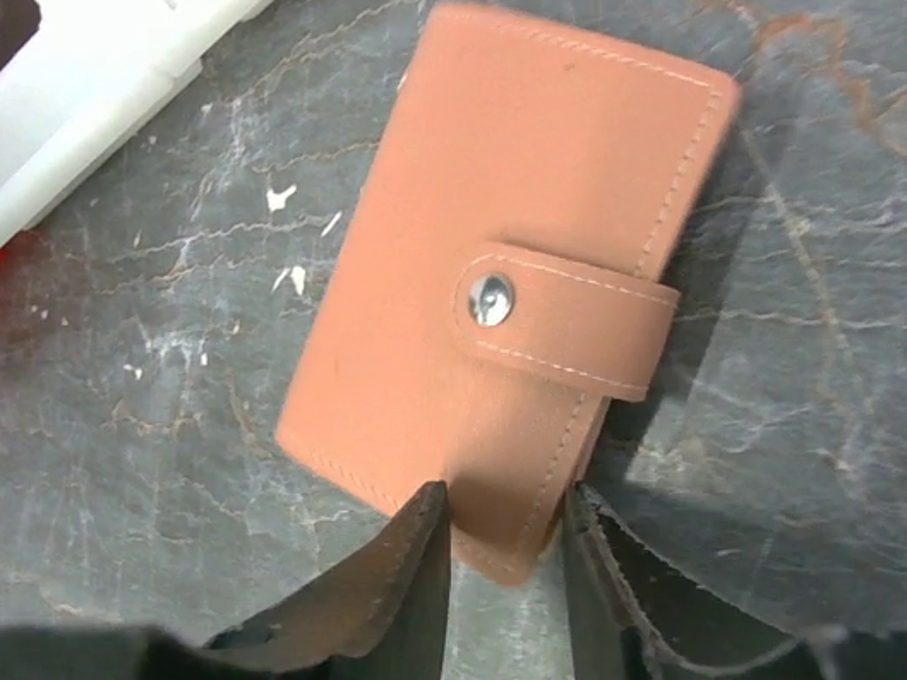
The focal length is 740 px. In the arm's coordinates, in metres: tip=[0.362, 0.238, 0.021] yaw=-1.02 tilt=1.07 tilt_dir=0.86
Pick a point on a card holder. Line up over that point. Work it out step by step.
Card holder: at (494, 316)
Where the gripper would land: (506, 496)
Offset right in the image ≈ 0.007 m
Offset up in the image ≈ 0.034 m
Image right, in the arm's axes = (cos(yaw), sin(yaw)) = (cos(-1.02), sin(-1.02)) = (0.523, -0.852)
Image up, in the arm's axes = (-sin(yaw), cos(yaw)) = (0.852, 0.523)
Move = offset right · image right + offset up · image up = 0.007 · (0.523, -0.852) + 0.034 · (0.852, 0.523) = (0.033, 0.012) m
Target = tip + move = (0.362, 0.238) + (0.033, 0.012) = (0.395, 0.250) m
Distance to move = √(0.033² + 0.012²) = 0.035 m
Lined up to begin with (within 0.02 m)? 0.035 ≥ 0.02, so no
